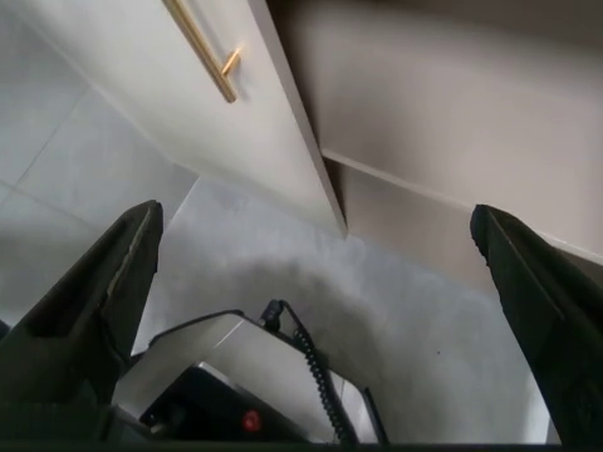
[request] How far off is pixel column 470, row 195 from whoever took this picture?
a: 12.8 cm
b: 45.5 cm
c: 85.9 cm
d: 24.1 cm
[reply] b: 45.5 cm
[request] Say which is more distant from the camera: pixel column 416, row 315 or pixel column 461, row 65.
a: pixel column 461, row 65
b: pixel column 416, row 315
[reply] b: pixel column 416, row 315
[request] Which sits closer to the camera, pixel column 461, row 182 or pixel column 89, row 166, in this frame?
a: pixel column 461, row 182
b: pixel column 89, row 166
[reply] a: pixel column 461, row 182
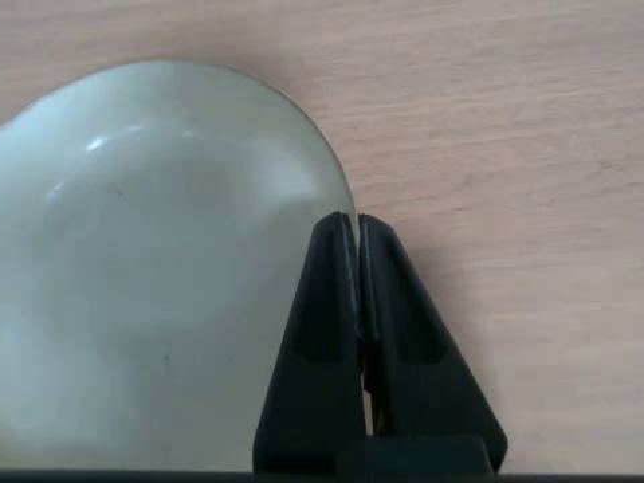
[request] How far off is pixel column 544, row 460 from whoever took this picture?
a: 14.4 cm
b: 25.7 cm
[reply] a: 14.4 cm
